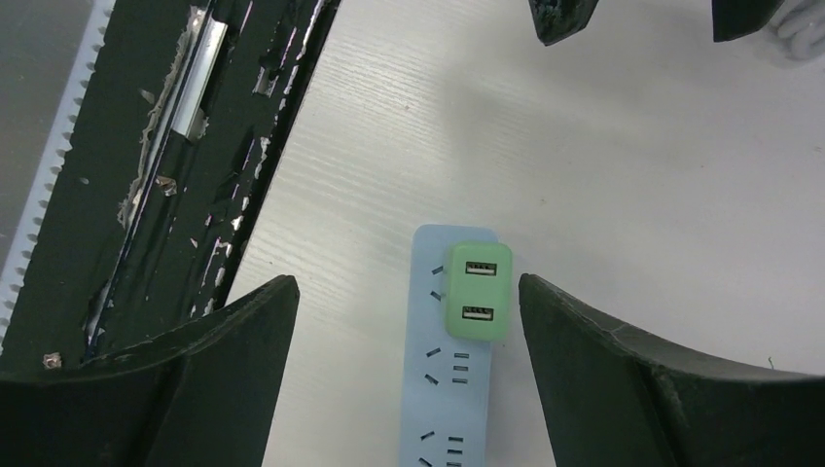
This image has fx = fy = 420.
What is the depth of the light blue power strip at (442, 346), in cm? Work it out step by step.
True size ≈ 4.4 cm
Endpoints: (405, 345), (490, 349)
Size in the image = √((490 - 405)² + (349 - 345)²) = 85 px
Distance = focal length · true size / size in the image = 420 · 4.4 / 85 = 21.7 cm
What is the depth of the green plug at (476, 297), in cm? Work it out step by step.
True size ≈ 3.9 cm
Endpoints: (474, 339), (480, 242)
Size in the image = √((480 - 474)² + (339 - 242)²) = 97 px
Distance = focal length · true size / size in the image = 420 · 3.9 / 97 = 16.9 cm
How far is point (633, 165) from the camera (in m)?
0.237
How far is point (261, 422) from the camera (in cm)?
11.2
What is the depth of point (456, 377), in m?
0.214
